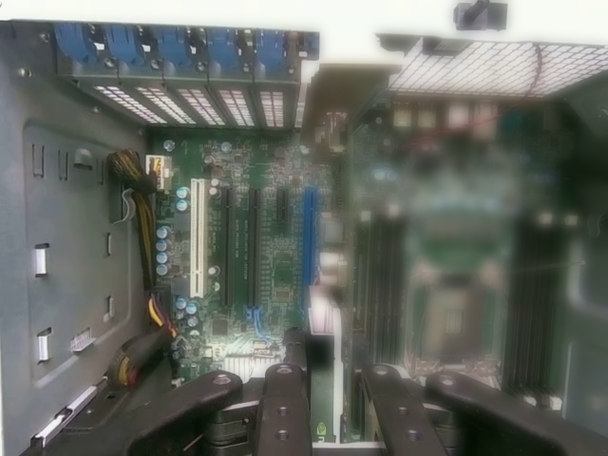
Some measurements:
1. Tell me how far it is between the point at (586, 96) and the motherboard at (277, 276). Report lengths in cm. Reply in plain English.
Taking depth into account, the point at (586, 96) and the motherboard at (277, 276) are 23.2cm apart.
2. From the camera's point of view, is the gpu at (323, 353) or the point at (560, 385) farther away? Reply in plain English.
Comparing the point at (560, 385) with the gpu at (323, 353), the object at greater depth is the point at (560, 385).
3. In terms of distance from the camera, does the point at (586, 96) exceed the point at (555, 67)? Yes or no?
yes
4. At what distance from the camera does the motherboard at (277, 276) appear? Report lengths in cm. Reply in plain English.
The depth of the motherboard at (277, 276) is 28.4cm.
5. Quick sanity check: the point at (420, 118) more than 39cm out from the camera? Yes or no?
no
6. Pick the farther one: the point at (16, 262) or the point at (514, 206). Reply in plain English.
Depth comparison of the point at (16, 262) and the point at (514, 206): the farther is the point at (514, 206).
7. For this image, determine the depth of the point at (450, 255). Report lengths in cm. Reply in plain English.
The distance between the lens and the point at (450, 255) is 29.0cm.
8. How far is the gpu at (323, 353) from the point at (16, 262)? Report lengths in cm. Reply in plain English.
The segment joining the gpu at (323, 353) and the point at (16, 262) has a length of 12.6cm.
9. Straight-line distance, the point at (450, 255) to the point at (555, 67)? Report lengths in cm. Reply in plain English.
Measured in 3D, the distance from the point at (450, 255) to the point at (555, 67) is 14.4cm.
